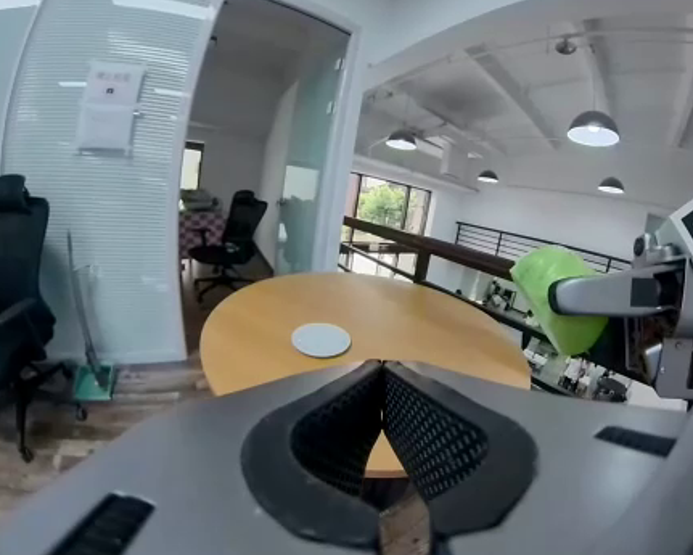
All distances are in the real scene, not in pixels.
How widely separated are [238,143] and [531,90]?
535.8cm

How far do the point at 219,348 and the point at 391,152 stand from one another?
17.933 feet

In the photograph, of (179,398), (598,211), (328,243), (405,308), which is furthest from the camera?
(598,211)

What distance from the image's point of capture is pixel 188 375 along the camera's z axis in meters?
1.387

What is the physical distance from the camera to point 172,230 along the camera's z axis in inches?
48.45

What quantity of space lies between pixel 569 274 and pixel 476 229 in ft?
25.457

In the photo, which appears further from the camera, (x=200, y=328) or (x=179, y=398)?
(x=200, y=328)

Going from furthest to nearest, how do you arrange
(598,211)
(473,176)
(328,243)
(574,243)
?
(473,176) > (574,243) > (598,211) > (328,243)

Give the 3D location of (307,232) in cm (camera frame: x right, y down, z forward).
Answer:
(-29.3, -33.3, 179.9)

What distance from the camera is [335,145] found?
1.497 m

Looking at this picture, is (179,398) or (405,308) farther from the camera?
(179,398)

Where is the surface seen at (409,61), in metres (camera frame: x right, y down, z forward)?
(0.390, -1.464, 1.229)

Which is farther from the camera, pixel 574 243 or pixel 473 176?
pixel 473 176

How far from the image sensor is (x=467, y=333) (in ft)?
2.435

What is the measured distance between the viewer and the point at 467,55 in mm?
2126

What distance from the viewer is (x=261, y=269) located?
132.54 inches

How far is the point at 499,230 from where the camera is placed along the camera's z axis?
6.086 meters

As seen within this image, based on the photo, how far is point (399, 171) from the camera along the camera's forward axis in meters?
5.290

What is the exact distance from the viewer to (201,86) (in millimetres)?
3051

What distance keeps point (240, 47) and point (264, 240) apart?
3.144m

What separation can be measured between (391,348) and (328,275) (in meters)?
0.608

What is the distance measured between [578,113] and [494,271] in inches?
204.48

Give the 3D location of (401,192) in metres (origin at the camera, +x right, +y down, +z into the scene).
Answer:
(1.465, -2.315, 6.184)
